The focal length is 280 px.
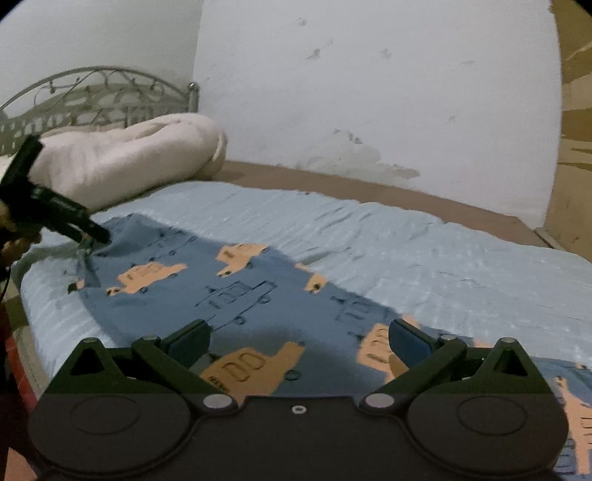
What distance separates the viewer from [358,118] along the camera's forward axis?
128.0cm

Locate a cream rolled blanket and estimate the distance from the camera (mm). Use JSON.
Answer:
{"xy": [130, 155], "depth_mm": 575}

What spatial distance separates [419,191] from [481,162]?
1.193 ft

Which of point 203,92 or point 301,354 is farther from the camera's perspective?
point 203,92

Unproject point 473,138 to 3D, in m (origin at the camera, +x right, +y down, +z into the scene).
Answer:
(0.828, -0.555, 1.049)

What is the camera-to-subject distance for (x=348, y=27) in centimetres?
109.1

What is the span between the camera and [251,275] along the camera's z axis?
287 mm

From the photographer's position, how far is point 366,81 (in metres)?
1.184

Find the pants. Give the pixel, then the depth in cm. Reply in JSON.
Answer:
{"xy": [237, 281], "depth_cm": 27.3}

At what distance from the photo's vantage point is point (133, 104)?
1259mm

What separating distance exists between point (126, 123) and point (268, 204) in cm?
134.3

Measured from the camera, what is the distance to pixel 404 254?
1.238 ft

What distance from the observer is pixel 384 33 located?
1.028m

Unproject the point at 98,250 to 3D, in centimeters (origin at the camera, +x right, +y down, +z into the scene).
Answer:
(-25.6, -0.6, 28.7)

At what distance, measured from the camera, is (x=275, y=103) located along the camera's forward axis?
4.736 feet

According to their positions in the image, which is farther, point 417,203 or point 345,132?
point 345,132

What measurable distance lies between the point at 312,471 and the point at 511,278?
43.0 cm

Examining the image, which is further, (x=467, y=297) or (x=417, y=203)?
(x=417, y=203)

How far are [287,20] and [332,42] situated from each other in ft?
1.132
